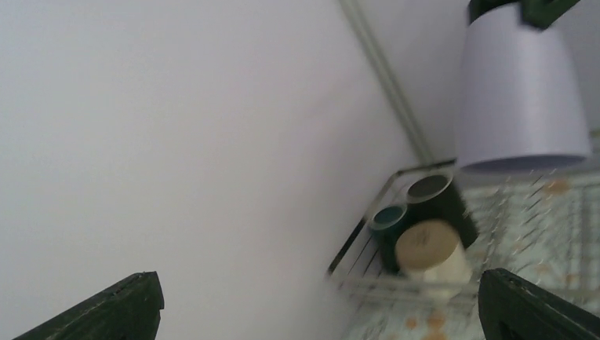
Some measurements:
The spot at pixel (506, 265) appears at a camera distance of 506 mm.
The black mug at (430, 188) is at a depth of 545 mm.
From the viewpoint of this photo, the dark green mug at (387, 217) is 593 mm away.
In this image, the spot at pixel (349, 30) is behind the spot at pixel (129, 23) by roughly 287 mm.
Straight-line distance, the spot at pixel (148, 125) to the dark green mug at (387, 217): 406 mm.
